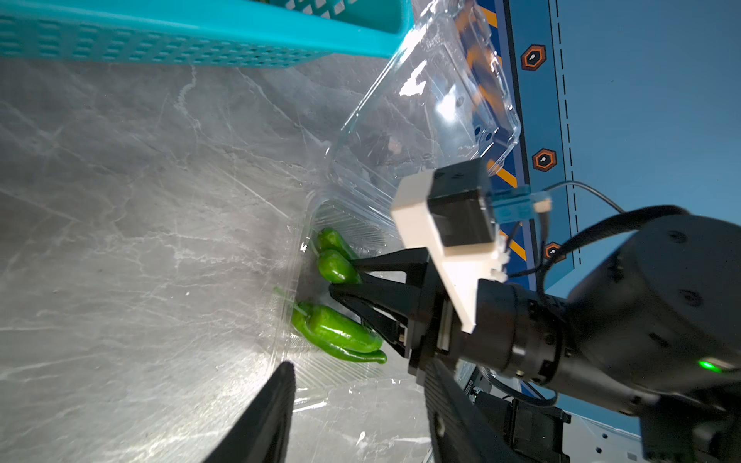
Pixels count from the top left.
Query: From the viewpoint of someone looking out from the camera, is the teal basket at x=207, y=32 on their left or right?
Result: left
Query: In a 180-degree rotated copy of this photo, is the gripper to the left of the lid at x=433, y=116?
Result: no
